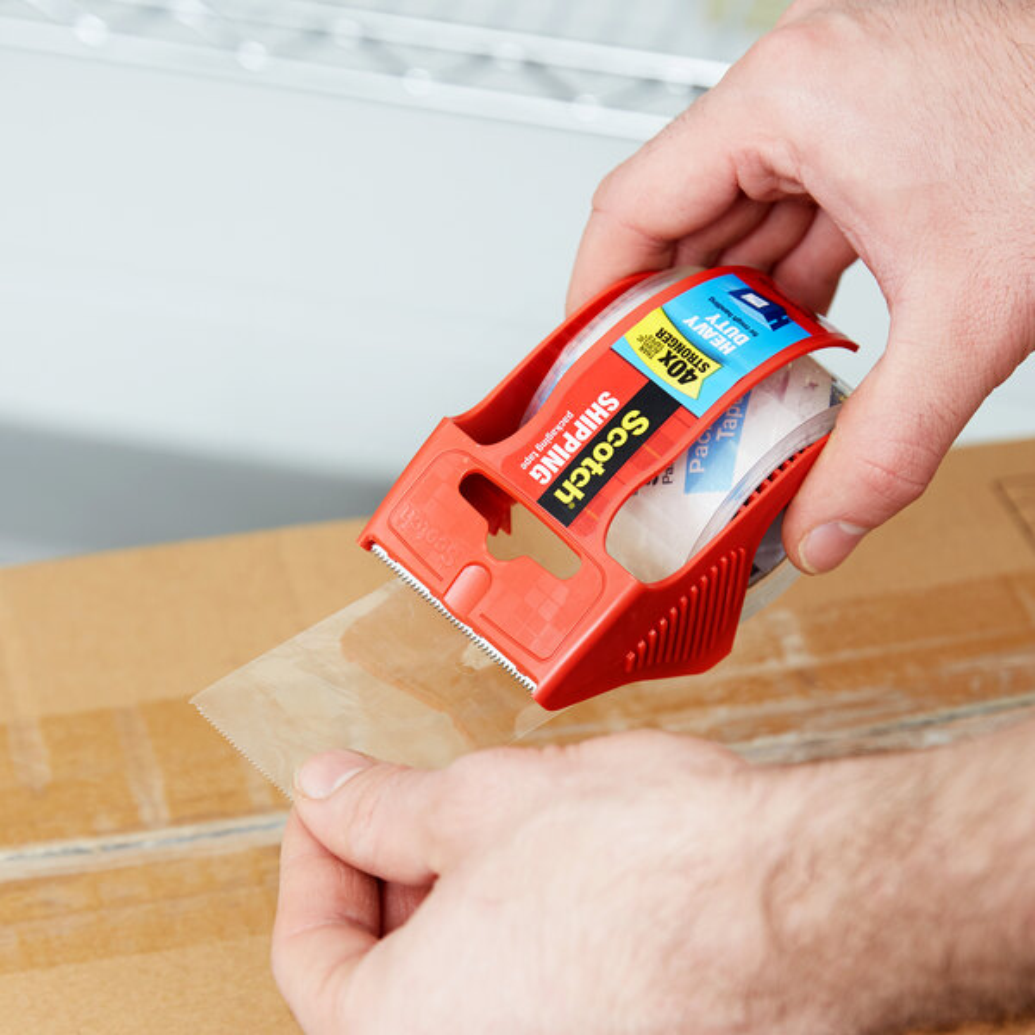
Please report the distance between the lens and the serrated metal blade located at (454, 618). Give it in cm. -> 44 centimetres.
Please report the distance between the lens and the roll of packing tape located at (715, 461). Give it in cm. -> 45 centimetres.
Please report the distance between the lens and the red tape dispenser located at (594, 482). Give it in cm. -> 44 centimetres.
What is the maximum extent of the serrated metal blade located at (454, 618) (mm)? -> 50 millimetres.
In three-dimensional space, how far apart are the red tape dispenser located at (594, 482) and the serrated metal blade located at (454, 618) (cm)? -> 4 centimetres.
